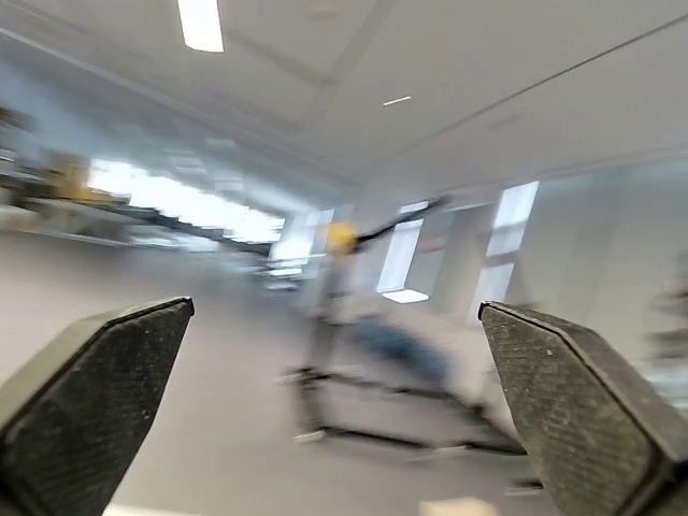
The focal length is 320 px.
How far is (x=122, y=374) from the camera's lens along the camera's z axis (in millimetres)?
67

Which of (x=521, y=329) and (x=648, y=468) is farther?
(x=521, y=329)

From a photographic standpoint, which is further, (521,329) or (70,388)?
(521,329)

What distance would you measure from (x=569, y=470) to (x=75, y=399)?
8.8cm

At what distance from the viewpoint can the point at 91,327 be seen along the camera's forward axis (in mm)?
64

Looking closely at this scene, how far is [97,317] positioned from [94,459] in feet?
0.088

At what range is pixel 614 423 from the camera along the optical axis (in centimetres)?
5.1

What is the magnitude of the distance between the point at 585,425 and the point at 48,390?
88mm

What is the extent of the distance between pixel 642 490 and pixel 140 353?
0.308 ft

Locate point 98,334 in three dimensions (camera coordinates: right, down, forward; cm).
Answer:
(-4.7, 1.0, 6.2)

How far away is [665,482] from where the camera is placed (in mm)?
43

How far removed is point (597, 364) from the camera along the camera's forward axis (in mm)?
58

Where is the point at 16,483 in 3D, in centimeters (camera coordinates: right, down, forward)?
(-4.3, 2.6, 4.1)

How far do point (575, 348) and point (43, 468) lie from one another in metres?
0.090

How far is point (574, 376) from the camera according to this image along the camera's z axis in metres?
0.060

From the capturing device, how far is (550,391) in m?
0.066

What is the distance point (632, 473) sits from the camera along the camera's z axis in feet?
0.154

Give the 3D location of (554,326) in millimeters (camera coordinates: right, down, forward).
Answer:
(44, 9, 68)

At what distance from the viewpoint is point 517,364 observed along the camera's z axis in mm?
79
